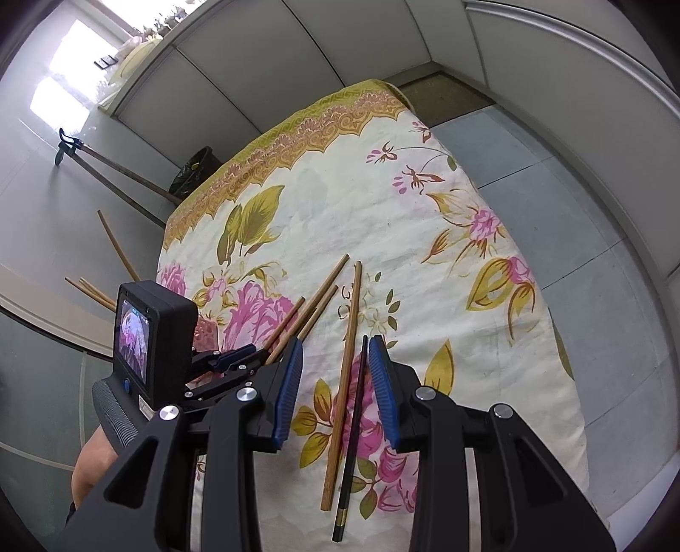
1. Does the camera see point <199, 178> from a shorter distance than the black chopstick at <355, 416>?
nope
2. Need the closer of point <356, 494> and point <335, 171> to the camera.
point <356, 494>
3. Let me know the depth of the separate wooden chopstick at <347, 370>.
0.214 m
